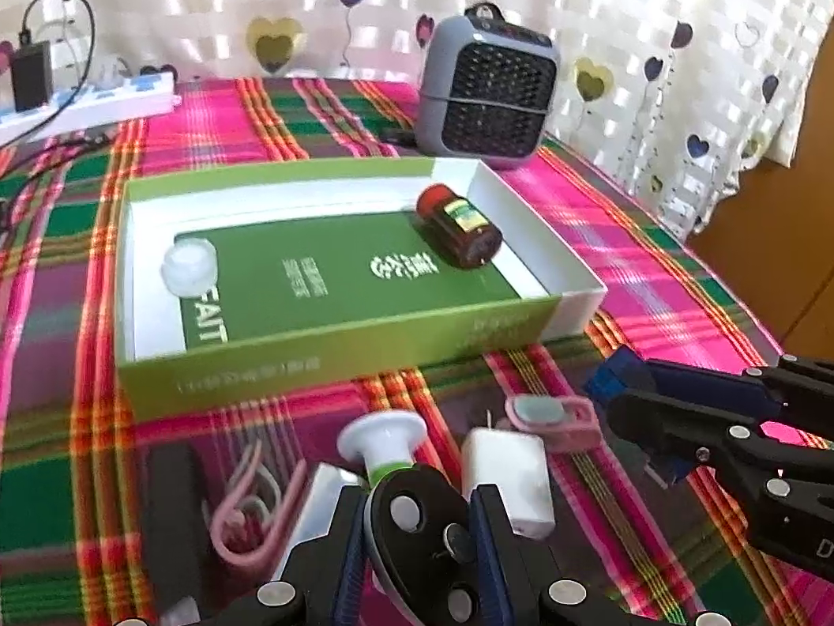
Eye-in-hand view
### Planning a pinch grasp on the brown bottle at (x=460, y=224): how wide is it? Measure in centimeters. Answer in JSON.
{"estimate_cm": 3.4}

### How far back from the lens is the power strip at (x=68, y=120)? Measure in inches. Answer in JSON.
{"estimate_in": 12.8}

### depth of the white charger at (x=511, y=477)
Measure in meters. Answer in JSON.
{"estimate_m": 0.176}

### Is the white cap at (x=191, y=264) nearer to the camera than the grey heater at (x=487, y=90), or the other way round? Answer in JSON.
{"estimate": "white cap"}

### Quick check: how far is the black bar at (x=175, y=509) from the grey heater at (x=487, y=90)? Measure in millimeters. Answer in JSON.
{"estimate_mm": 362}

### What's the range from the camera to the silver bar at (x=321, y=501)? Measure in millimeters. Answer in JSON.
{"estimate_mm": 165}

